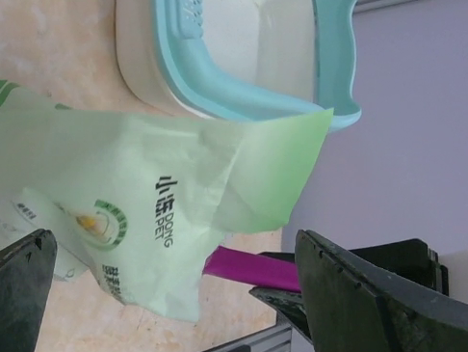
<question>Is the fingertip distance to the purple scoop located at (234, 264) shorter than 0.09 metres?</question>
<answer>no</answer>
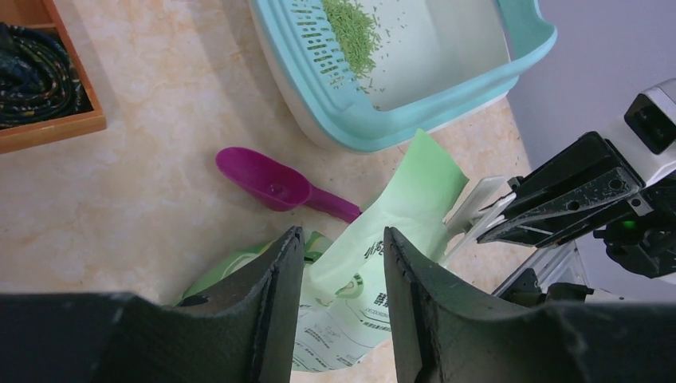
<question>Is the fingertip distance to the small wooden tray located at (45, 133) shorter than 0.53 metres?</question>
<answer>yes</answer>
